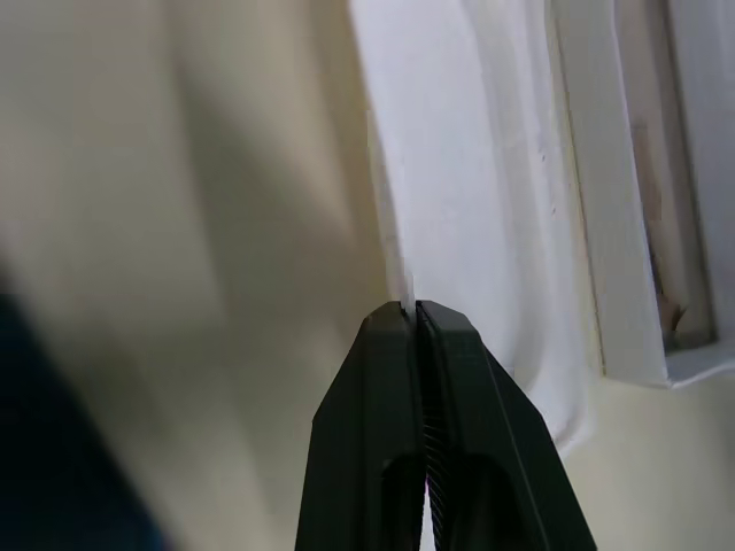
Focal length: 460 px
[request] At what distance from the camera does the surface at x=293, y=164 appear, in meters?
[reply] approx. 0.115 m
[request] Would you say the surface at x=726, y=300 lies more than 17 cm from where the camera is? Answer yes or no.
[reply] yes
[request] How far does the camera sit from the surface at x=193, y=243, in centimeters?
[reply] approx. 10.1 cm
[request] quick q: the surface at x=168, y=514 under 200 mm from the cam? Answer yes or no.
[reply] yes
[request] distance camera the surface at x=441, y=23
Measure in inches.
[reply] approx. 5.6 in
